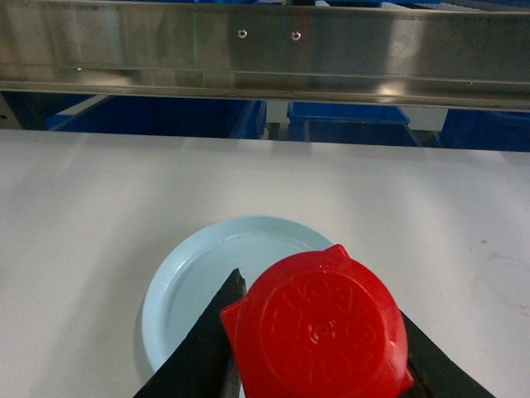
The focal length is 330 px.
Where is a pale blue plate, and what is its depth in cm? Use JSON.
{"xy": [247, 244], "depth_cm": 32.9}
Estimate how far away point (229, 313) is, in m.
0.066
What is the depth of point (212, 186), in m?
0.405
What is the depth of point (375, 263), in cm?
32.7
